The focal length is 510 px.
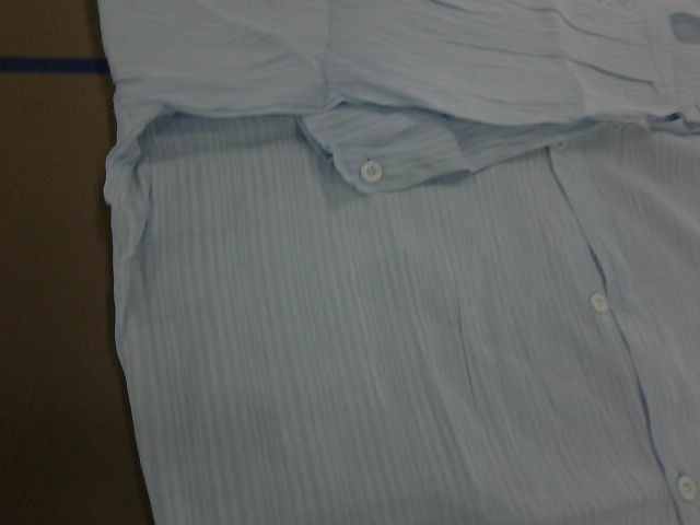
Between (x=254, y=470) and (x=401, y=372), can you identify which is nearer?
(x=254, y=470)

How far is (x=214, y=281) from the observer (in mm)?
254

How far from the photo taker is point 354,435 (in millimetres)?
247

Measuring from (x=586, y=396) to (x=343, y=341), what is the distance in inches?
5.52

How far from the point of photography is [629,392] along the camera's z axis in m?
0.29

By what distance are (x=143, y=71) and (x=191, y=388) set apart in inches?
6.89

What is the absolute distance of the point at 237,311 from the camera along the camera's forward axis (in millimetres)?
252

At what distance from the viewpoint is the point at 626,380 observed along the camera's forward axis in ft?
0.95

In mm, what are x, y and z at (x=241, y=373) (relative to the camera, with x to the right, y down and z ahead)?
(-52, 52, 244)

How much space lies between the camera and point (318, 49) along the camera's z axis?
1.022 feet

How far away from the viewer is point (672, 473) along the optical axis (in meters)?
0.28

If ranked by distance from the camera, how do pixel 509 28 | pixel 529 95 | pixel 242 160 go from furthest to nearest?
pixel 509 28 > pixel 529 95 > pixel 242 160

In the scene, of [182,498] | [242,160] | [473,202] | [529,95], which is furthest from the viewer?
[529,95]

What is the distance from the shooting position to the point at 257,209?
10.65 inches

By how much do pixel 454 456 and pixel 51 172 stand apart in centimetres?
24.6

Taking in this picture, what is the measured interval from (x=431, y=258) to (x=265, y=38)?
0.544 ft

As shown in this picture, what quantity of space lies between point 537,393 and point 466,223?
101 millimetres

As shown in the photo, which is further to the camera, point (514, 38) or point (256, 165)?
point (514, 38)

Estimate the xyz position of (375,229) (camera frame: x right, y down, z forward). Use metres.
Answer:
(0.014, -0.020, 0.283)

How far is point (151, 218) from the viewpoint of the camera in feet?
0.84

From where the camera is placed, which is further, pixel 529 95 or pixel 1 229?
pixel 529 95

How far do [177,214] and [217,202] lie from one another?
21 mm

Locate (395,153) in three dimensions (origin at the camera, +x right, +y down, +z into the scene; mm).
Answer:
(26, -65, 297)
